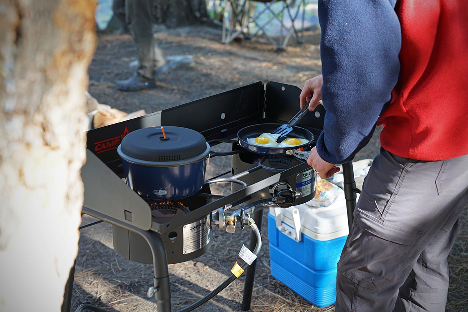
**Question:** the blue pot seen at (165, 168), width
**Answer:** I'd put it at 0.22 m.

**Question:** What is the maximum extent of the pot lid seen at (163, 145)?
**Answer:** 0.23 m, roughly.

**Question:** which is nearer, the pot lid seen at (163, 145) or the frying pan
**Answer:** I'd say the pot lid.

